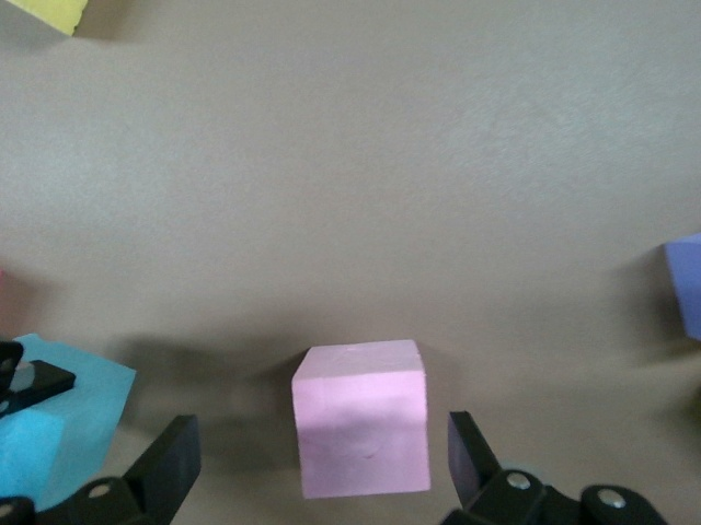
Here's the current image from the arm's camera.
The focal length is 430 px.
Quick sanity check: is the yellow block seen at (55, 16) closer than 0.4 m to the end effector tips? Yes.
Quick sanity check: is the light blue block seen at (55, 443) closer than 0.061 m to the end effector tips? No.
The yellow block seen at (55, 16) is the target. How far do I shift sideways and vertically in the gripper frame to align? Left 0.160 m; up 0.192 m.
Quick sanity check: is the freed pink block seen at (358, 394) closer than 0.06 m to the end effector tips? Yes.
